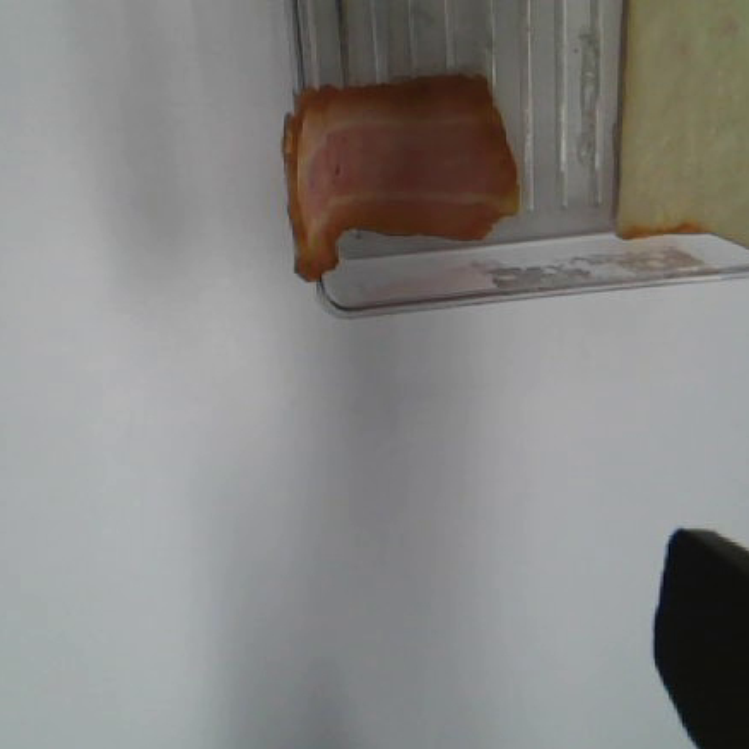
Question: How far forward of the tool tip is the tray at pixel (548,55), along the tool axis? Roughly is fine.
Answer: For the fingertips to be even with the tray at pixel (548,55), the arm must advance 18cm.

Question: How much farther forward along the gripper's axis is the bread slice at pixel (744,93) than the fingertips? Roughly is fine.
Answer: In the pointing direction, the distance still to close between the jaws and the bread slice at pixel (744,93) is 12cm.

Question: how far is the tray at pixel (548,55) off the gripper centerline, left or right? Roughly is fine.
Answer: Taken left-right from the claw, the tray at pixel (548,55) is located 7cm to the right.

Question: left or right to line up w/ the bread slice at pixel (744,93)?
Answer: Relative to the gripper, the bread slice at pixel (744,93) is on the right.

